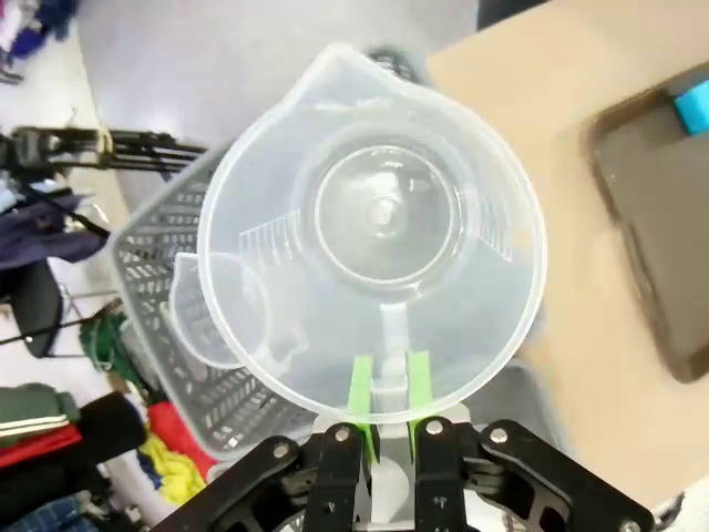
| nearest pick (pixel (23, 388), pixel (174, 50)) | pixel (23, 388) |
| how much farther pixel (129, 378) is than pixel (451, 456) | 1.32 meters |
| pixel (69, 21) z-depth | 1.55 meters |
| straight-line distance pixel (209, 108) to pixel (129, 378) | 1.12 meters |
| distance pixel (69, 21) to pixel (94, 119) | 0.82 meters |
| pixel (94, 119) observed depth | 1.55 meters |
